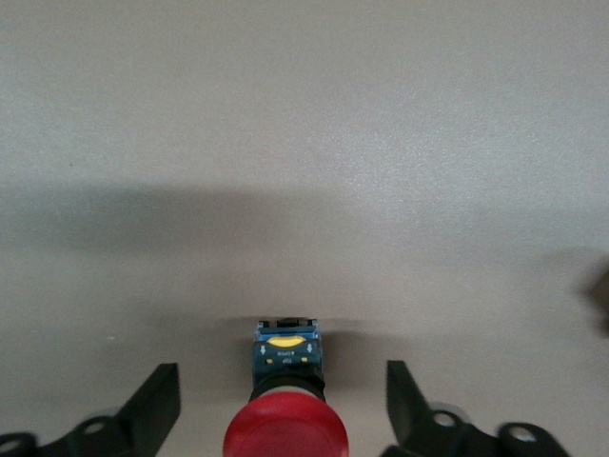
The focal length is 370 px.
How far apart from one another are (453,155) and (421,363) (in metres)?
0.108

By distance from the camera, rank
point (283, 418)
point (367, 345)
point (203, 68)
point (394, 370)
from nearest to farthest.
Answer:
point (283, 418) → point (394, 370) → point (203, 68) → point (367, 345)

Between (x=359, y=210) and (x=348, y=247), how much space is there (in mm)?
19

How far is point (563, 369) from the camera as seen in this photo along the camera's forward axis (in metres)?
0.200

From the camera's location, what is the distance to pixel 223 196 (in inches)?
6.98

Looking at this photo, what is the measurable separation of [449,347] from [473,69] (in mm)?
141

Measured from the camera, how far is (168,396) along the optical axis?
0.461 ft

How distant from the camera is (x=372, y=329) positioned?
0.624ft

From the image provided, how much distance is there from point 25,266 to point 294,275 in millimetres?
130

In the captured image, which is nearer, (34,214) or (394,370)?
(394,370)

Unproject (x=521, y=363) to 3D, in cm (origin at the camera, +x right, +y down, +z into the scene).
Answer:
(11.6, 7.1, 19.8)

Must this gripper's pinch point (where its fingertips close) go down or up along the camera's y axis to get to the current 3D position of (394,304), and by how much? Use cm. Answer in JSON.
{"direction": "up", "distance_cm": 2.6}

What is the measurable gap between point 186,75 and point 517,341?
215mm

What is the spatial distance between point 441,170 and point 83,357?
201 millimetres

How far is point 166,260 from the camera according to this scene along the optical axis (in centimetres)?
17.9

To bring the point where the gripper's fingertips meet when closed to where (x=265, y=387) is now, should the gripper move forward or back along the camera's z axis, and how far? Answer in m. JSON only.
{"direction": "back", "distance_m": 0.035}

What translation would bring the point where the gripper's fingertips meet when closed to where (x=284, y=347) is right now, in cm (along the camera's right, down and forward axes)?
(0.1, -1.5, -1.2)

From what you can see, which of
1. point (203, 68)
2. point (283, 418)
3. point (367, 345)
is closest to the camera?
point (283, 418)

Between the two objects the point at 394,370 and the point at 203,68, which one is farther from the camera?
the point at 203,68

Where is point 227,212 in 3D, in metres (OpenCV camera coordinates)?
(-0.038, -0.010, 0.178)

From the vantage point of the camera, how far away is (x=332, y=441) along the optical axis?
0.114 metres

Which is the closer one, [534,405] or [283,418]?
[283,418]

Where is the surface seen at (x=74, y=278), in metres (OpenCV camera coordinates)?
(-0.113, 0.022, 0.178)

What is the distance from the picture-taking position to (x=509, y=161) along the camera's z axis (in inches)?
7.22

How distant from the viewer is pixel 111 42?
0.165 m

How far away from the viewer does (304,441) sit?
4.42 inches

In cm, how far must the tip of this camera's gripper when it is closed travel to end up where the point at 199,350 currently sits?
5.0
